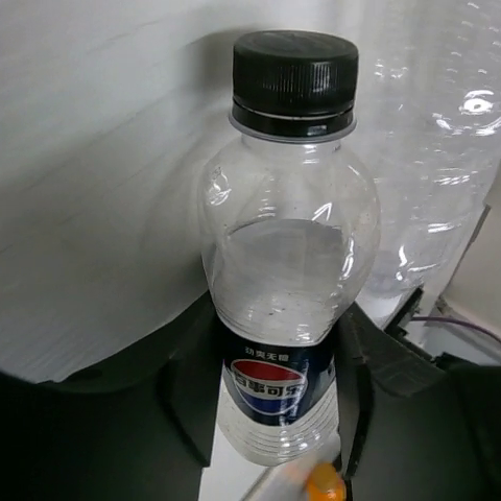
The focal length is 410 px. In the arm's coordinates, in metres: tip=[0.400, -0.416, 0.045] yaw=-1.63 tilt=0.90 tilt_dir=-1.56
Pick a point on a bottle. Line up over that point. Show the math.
Bottle: pixel (289, 208)
Where the gripper would land: (231, 268)
Gap right in the picture ≈ -0.007 m, ignoring height (the point only appears right of the landing spot because of the viewpoint)
Gap up in the picture ≈ 0.056 m
Picture right, in the arm's axes = (cos(yaw), sin(yaw)) = (cos(-1.63), sin(-1.63)) = (-0.059, -0.998)
Picture up, in the arm's axes = (-sin(yaw), cos(yaw)) = (0.998, -0.059)
Move = gap right * picture right + gap up * picture up = -0.007 * (-0.059, -0.998) + 0.056 * (0.998, -0.059) = (0.056, 0.004) m
Goal = tip + move = (0.400, -0.416) + (0.056, 0.004) = (0.456, -0.412) m
Distance to move = sqrt(0.056^2 + 0.004^2) = 0.056 m
Lined up to begin with (within 0.02 m)? 0.056 >= 0.02, so no
